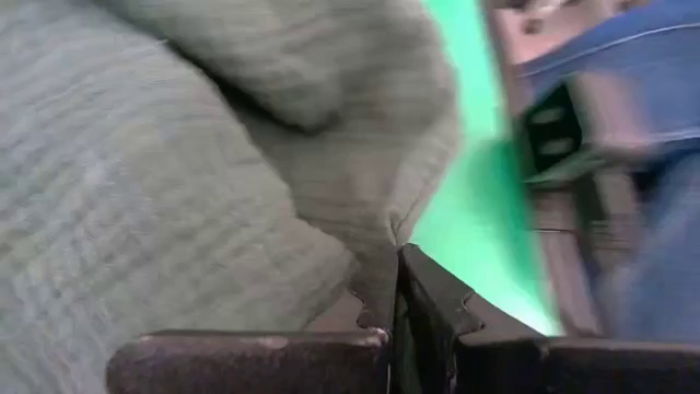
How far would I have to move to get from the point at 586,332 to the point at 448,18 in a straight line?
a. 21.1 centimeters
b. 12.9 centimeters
a
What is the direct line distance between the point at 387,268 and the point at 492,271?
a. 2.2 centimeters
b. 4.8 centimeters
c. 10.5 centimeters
c
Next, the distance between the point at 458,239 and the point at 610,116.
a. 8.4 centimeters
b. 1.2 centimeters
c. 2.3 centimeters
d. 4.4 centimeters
a
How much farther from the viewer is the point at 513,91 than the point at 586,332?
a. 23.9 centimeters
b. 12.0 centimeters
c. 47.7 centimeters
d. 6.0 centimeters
d
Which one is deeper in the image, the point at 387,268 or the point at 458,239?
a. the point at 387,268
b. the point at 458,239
b
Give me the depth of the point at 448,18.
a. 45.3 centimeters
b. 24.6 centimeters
b
